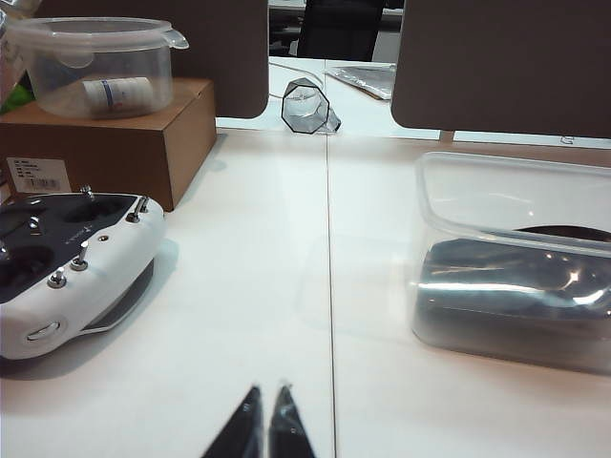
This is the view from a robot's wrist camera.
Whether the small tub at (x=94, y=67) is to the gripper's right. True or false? false
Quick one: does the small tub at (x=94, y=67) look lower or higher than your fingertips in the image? higher
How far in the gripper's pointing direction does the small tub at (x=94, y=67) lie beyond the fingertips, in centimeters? 36.3cm
